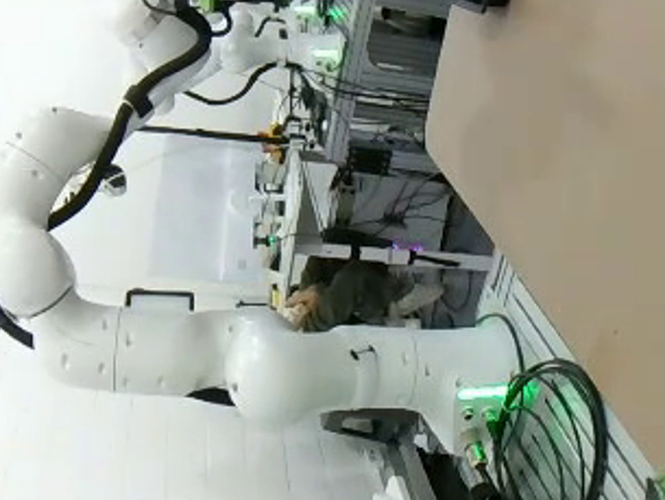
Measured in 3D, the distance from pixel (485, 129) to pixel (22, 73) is 11.8 ft.
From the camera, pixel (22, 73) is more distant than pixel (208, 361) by 9.4 ft.
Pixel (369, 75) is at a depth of 8.4 ft.
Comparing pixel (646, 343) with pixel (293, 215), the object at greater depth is pixel (293, 215).
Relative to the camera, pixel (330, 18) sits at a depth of 9.3 ft.
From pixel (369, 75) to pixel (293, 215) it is 1.7 ft.
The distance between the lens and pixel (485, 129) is 2.9 ft.
